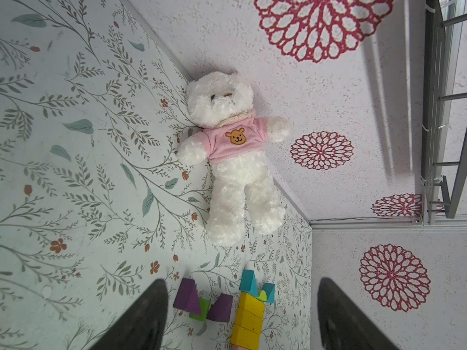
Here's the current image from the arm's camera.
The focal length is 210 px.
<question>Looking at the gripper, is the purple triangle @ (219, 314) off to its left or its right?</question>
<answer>left</answer>
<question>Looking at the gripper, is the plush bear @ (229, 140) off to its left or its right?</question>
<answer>left</answer>
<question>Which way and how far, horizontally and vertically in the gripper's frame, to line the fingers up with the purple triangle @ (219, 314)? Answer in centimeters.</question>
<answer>left: 4.7 cm, then down: 30.2 cm</answer>
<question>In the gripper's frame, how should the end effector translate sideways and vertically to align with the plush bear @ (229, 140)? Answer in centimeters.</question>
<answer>left: 3.1 cm, then down: 5.0 cm</answer>
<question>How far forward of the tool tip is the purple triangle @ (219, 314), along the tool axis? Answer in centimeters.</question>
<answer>16.6 cm</answer>
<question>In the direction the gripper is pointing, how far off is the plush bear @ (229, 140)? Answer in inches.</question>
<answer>12.3 in</answer>
